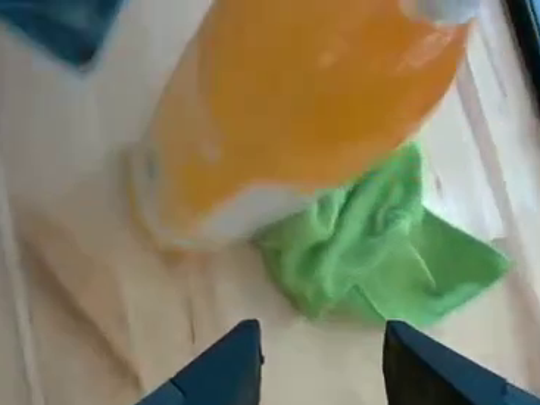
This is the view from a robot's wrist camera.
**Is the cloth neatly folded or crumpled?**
It is crumpled, with one corner spread out.

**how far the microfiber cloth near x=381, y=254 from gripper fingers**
roughly 0.210 m

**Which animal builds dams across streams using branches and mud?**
Beavers build dams from branches and mud.

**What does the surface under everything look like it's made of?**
It looks like light-colored wood.

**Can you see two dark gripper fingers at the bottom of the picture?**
Yes, two dark fingers poke in from the bottom edge.

